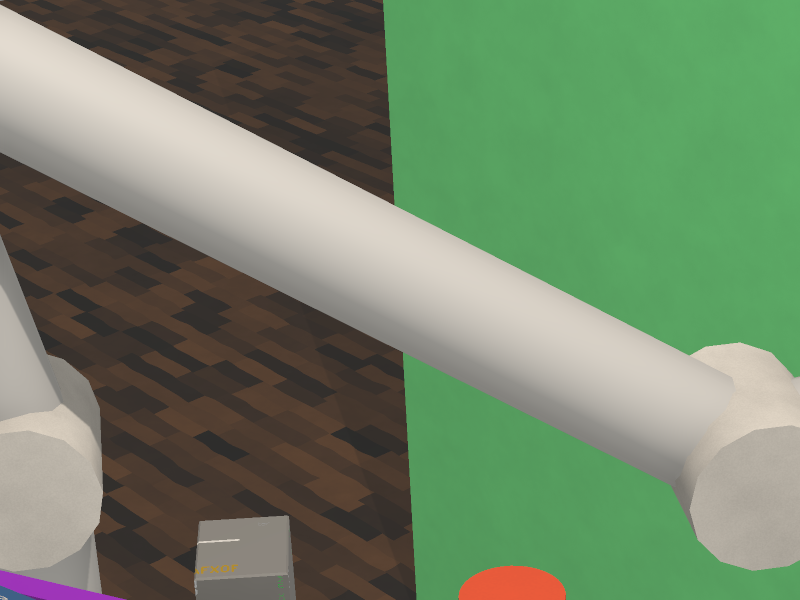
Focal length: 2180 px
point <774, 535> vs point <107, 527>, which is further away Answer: That's point <107, 527>.
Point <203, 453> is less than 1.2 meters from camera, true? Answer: nope
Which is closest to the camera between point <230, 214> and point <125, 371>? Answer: Looks like point <230, 214>.
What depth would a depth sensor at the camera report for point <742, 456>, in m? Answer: 0.92 meters.
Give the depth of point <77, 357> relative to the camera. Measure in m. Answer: About 3.06 meters from the camera.
